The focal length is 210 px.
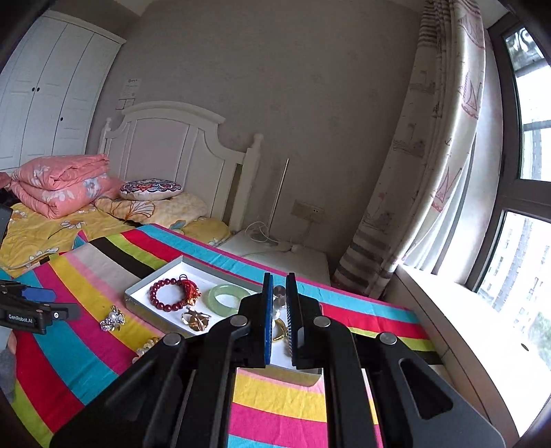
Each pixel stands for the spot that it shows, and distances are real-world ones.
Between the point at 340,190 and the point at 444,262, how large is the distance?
68.9 cm

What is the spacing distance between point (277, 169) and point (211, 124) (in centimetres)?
50.6

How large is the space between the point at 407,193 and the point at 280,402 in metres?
0.86

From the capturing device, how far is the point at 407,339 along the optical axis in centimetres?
35.1

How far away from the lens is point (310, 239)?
123.3 centimetres

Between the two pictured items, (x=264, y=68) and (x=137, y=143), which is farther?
(x=137, y=143)

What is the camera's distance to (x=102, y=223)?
759 millimetres

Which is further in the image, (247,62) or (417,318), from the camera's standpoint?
(247,62)

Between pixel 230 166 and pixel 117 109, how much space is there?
54.13 inches

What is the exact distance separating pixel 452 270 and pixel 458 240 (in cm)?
12.7

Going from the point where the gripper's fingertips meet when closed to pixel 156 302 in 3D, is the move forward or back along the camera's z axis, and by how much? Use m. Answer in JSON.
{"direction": "forward", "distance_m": 0.143}

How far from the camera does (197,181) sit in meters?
1.24

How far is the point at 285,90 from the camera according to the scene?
3.525ft

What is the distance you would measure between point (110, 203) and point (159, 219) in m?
0.37

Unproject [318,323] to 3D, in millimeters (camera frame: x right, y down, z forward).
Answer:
(16, 36, 74)

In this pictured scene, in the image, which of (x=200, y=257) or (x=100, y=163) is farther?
(x=100, y=163)

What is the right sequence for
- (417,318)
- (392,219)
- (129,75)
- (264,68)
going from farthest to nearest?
(129,75)
(264,68)
(392,219)
(417,318)

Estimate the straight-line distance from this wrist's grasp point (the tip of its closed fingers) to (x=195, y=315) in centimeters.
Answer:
20.7

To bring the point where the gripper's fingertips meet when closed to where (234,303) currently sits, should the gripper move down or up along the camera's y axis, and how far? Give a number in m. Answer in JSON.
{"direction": "down", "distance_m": 0.097}

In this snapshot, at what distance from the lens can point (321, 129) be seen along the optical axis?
1096 mm

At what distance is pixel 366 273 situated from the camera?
0.85m

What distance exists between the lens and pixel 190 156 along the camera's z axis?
3.980 ft

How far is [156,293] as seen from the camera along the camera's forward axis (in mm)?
300

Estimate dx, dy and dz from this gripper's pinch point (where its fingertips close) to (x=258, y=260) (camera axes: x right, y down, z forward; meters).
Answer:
(-0.081, 0.103, 0.767)

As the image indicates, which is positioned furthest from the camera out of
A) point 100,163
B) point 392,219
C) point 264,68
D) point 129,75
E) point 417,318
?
point 129,75

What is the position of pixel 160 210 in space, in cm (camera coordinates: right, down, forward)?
(-55.6, -8.4, 91.1)

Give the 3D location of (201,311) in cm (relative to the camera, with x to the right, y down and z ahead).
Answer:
(-12.0, 13.3, 30.5)
